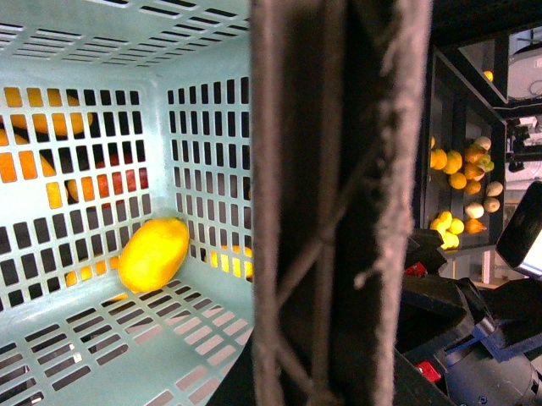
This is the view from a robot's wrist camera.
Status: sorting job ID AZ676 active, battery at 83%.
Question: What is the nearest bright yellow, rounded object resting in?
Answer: It is resting in a pale container with slotted sides.

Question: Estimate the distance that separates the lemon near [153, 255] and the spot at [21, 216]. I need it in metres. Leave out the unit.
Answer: 0.109

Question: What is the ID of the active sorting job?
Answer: The active sorting job's ID is AZ676.

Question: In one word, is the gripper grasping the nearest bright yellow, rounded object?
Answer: No

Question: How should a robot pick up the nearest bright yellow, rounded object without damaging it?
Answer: It should grip it gently around its middle and lift it straight out without squeezing hard.

